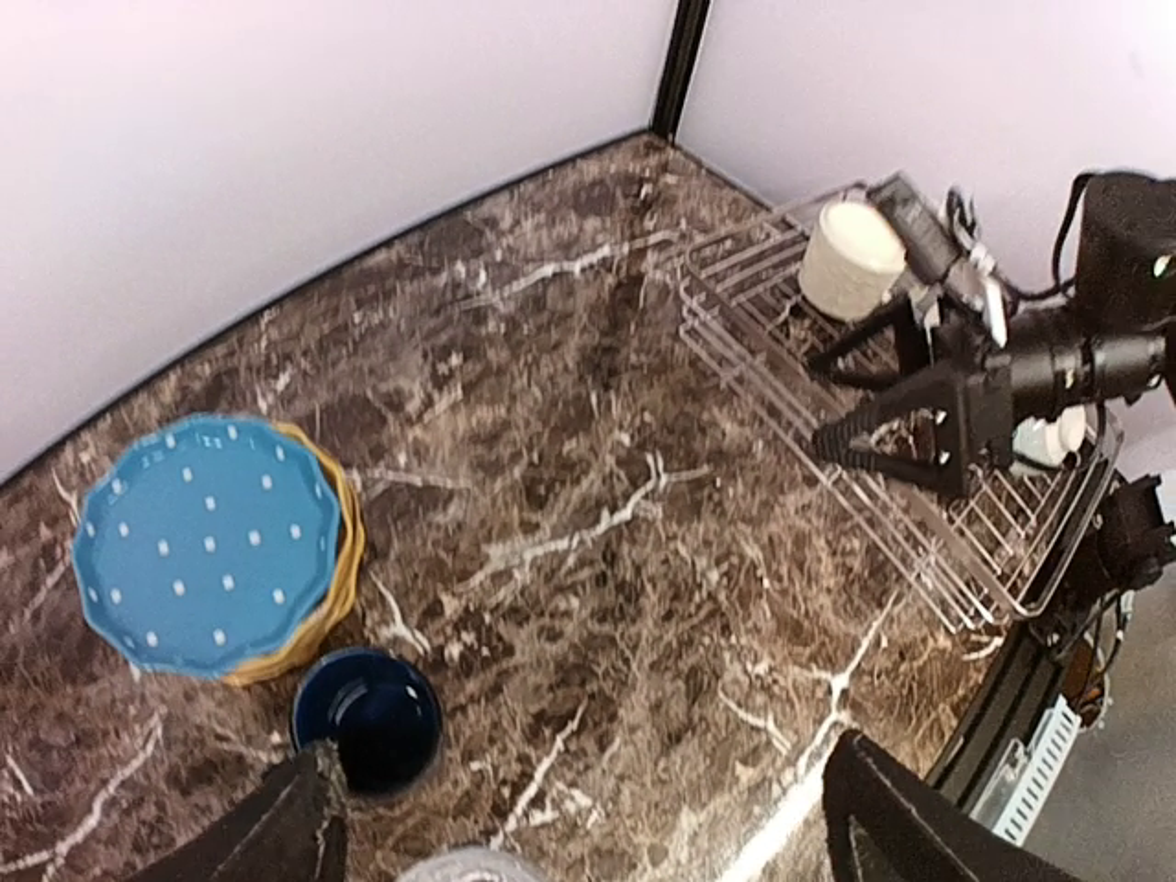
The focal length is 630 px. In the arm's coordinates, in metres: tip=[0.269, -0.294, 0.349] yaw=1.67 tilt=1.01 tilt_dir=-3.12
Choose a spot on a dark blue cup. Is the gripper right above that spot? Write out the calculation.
Dark blue cup: pixel (364, 699)
Spot straight below the gripper: (523, 805)
Gap right in the picture ≈ -0.108 m
Gap up in the picture ≈ 0.065 m
Picture right, in the arm's axes = (cos(yaw), sin(yaw)) = (cos(1.67), sin(1.67)) = (-0.099, 0.995)
Picture up, in the arm's axes = (-sin(yaw), cos(yaw)) = (-0.995, -0.099)
Move = gap right × picture right + gap up × picture up = -0.108 × (-0.099, 0.995) + 0.065 × (-0.995, -0.099) = (-0.054, -0.114) m
New position = tip + move = (0.269, -0.294) + (-0.054, -0.114) = (0.215, -0.408) m
Distance to move = √((-0.054)² + (-0.114)²) = 0.126 m
Lined up (within 0.02 m)? 0.126 ≥ 0.02, so no
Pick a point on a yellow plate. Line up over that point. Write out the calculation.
Yellow plate: pixel (337, 605)
Spot straight below the gripper: (523, 805)
Gap right in the picture ≈ -0.128 m
Gap up in the picture ≈ 0.121 m
Picture right, in the arm's axes = (cos(yaw), sin(yaw)) = (cos(1.67), sin(1.67)) = (-0.099, 0.995)
Picture up, in the arm's axes = (-sin(yaw), cos(yaw)) = (-0.995, -0.099)
Move = gap right × picture right + gap up × picture up = -0.128 × (-0.099, 0.995) + 0.121 × (-0.995, -0.099) = (-0.108, -0.139) m
New position = tip + move = (0.269, -0.294) + (-0.108, -0.139) = (0.161, -0.433) m
Distance to move = √((-0.108)² + (-0.139)²) = 0.176 m
Already lined up (within 0.02 m)? 0.176 ≥ 0.02, so no
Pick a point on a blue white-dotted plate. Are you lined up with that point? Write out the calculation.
Blue white-dotted plate: pixel (206, 537)
Spot straight below the gripper: (523, 805)
Gap right in the picture ≈ -0.223 m
Gap up in the picture ≈ 0.152 m
Picture right, in the arm's axes = (cos(yaw), sin(yaw)) = (cos(1.67), sin(1.67)) = (-0.099, 0.995)
Picture up, in the arm's axes = (-sin(yaw), cos(yaw)) = (-0.995, -0.099)
Move = gap right × picture right + gap up × picture up = -0.223 × (-0.099, 0.995) + 0.152 × (-0.995, -0.099) = (-0.129, -0.237) m
New position = tip + move = (0.269, -0.294) + (-0.129, -0.237) = (0.140, -0.531) m
Distance to move = √((-0.129)² + (-0.237)²) = 0.270 m
Lined up (within 0.02 m)? 0.270 ≥ 0.02, so no
